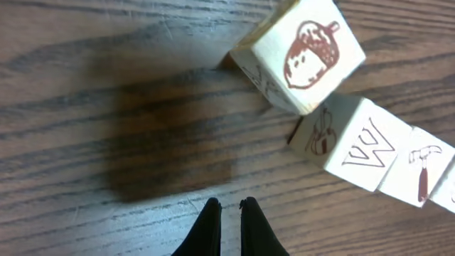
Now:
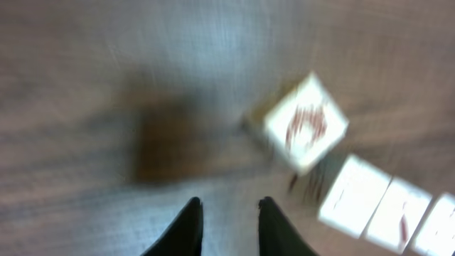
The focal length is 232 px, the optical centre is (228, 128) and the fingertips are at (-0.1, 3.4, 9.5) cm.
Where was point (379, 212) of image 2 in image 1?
[396, 166]
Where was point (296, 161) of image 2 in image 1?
[297, 102]
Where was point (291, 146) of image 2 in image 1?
[290, 83]
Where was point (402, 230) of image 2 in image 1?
[422, 184]
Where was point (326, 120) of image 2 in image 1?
[337, 46]
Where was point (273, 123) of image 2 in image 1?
[266, 53]
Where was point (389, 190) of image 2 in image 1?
[409, 141]
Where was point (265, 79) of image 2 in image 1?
[255, 7]
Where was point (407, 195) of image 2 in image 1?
[428, 148]
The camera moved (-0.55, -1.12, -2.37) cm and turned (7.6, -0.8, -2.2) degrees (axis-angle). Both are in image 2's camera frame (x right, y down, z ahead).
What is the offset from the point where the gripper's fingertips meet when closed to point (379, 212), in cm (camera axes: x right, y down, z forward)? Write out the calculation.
Match in image 1: (396, 166)
Lens distortion: small
Corrected for the turn = (396, 166) rotated by (-7.6, 0.8, 2.2) degrees = (404, 206)
Shift in x = 404 - 379 = 25 px
Pixels from centre = 404 - 228 = 176 px
Depth = (focal length × move right - pixels from centre × move ahead) / shift = (232 × (-0.55) - 176 × (-2.37)) / 25 = (-127.6 - (-417.12)) / 25 = 289.52 / 25 = 11.6 cm
Right of the camera ≈ 7.7 cm
Down from the camera ≈ 4.3 cm
From the fingertips = (right, down, depth) - fingertips = (7.7, 4.3, 11.6) - (-0.1, 3.4, 9.5) = (7.8, 0.9, 2.1) cm
Between the fingers? no
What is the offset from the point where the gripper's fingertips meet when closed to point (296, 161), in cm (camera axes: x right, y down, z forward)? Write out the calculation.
Match in image 1: (297, 102)
Lens distortion: small
Corrected for the turn = (297, 102) rotated by (-7.6, 0.8, 2.2) degrees = (301, 136)
Shift in y = 136 - 161 = -25 px
Pixels from centre = 136 - 128 = 8 px
Depth = (focal length × move down - pixels from centre × move ahead) / shift = (232 × (-1.12) - 8 × (-2.37)) / (-25) = (-259.84 - (-18.96)) / (-25) = -240.88 / (-25) = 9.6 cm
Right of the camera = (x - centre x) × depth / focal length = (296 - 228) × 9.6 / 232 = 2.8 cm
Down from the camera = (y - centre y) × depth / focal length = (161 - 128) × 9.6 / 232 = 1.4 cm
From the fingertips = (right, down, depth) - fingertips = (2.8, 1.4, 9.6) - (-0.1, 3.4, 9.5) = (2.9, -2.0, 0.1) cm
Between the fingers? maybe
